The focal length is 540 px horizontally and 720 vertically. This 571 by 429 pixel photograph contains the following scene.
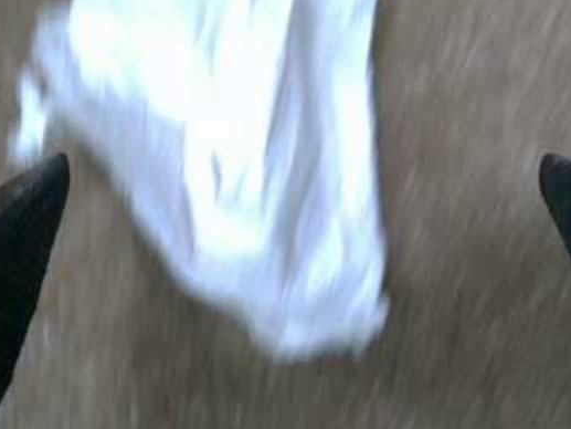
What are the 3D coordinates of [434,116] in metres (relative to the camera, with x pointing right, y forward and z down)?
(0.041, 0.149, -0.021)

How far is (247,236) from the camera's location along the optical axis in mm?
131

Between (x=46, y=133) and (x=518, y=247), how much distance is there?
130mm

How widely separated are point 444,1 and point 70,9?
4.19 inches

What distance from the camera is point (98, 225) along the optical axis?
14.1 centimetres

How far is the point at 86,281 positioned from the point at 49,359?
0.057ft

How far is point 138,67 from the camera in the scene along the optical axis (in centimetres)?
13.7

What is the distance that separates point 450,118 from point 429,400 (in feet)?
0.19

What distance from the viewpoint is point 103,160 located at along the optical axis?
143 mm

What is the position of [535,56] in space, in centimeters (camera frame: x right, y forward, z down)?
(7.0, 15.3, -3.4)

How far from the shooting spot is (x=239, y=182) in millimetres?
132

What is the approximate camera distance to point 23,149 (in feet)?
0.47

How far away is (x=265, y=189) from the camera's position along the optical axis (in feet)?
0.43

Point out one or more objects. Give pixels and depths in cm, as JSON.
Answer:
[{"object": "crumpled white tissue", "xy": [221, 110], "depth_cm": 13.6}]

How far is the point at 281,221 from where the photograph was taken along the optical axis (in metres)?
0.13
